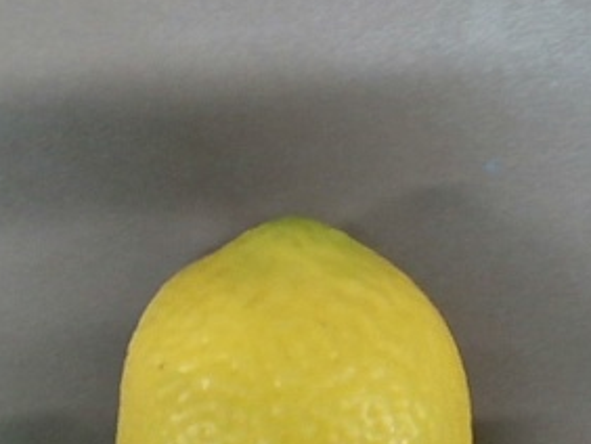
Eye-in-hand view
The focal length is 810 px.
(1) How far does the spot at [449, 76] lie from the point of view of this shot?
Solution: 171 mm.
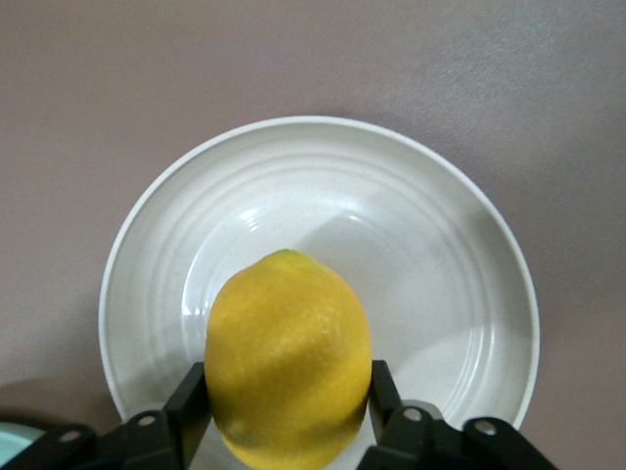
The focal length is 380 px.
(2) How far does the spot at [412, 246] lie from the point of view of this shot?
Solution: 178 mm.
